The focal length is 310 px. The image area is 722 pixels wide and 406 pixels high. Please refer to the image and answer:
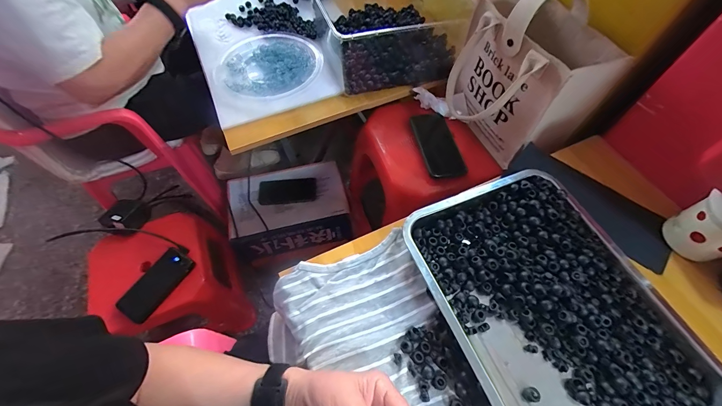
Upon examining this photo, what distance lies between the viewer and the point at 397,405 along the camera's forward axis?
0.304 m

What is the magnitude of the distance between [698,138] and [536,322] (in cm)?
35.9

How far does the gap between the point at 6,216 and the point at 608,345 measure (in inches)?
66.31

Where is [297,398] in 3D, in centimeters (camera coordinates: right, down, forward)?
(-6.6, 20.4, 32.3)

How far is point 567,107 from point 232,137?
594 mm

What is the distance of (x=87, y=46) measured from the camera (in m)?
0.499

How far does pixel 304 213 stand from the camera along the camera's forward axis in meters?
0.860

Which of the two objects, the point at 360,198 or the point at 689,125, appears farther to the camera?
the point at 360,198

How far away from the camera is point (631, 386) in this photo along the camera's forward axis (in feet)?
1.110

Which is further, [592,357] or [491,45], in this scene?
[491,45]

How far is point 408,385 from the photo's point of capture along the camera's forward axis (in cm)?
35.8

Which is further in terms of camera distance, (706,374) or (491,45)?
(491,45)

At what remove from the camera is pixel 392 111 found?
691 millimetres

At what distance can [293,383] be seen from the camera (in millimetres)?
331

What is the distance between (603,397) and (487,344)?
5.15 inches

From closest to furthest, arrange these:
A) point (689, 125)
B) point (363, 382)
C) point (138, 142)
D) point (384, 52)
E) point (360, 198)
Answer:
1. point (363, 382)
2. point (689, 125)
3. point (384, 52)
4. point (138, 142)
5. point (360, 198)

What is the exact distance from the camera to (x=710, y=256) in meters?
0.414

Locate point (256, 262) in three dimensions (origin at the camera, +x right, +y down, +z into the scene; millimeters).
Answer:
(-311, 178, 923)

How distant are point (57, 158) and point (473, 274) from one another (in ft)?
2.925

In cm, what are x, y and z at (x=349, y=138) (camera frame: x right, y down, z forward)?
(-3.6, -20.2, 97.9)

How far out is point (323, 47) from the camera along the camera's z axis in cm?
70.4

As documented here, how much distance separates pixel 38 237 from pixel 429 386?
1.394 meters

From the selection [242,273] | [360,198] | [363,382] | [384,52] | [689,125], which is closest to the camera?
[363,382]
